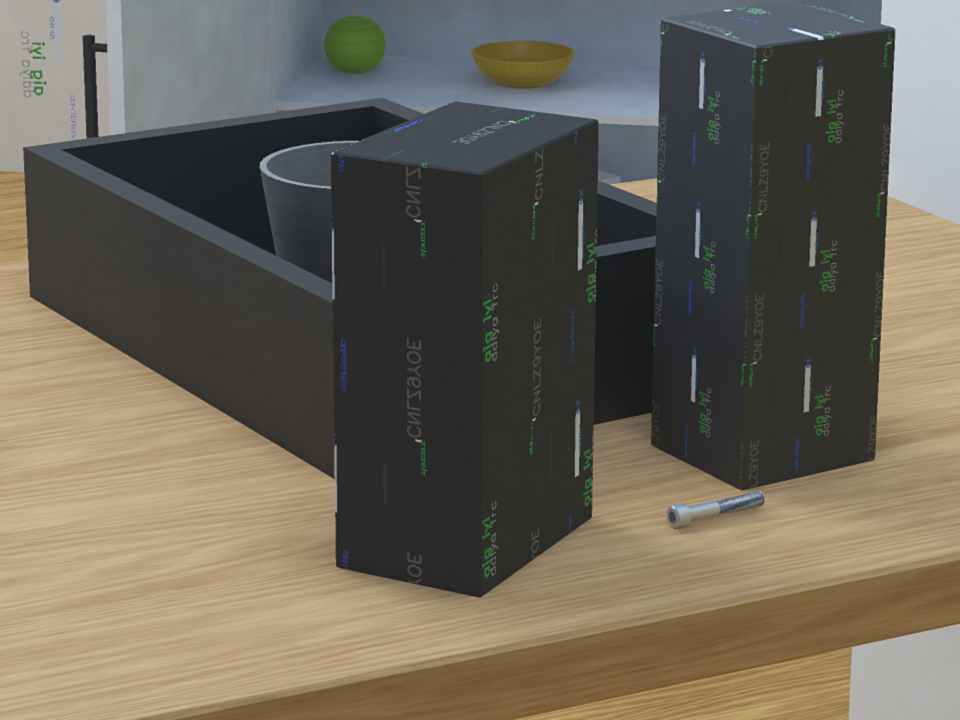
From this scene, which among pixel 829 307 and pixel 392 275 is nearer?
pixel 392 275

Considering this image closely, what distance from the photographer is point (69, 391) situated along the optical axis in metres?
1.315

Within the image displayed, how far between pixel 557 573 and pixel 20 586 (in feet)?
0.656

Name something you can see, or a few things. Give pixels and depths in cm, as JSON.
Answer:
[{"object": "bolt", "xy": [712, 508], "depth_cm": 116.4}]

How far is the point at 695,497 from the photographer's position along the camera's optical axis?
1193 millimetres

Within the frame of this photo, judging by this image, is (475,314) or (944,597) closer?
(475,314)

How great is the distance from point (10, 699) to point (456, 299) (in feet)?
0.690

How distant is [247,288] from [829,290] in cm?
24.4

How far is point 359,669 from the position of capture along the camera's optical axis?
1.032 m

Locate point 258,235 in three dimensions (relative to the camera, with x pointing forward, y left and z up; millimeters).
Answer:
(1495, 111, 63)

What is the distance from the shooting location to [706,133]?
117.9 cm

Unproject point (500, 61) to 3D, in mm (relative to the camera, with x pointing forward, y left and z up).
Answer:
(3011, -21, 302)

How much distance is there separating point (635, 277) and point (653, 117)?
1.680m

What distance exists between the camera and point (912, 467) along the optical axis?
4.024 feet

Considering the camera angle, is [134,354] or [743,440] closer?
[743,440]

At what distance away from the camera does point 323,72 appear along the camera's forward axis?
3113mm

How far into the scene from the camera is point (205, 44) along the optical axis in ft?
9.173

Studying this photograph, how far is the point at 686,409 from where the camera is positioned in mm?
1223
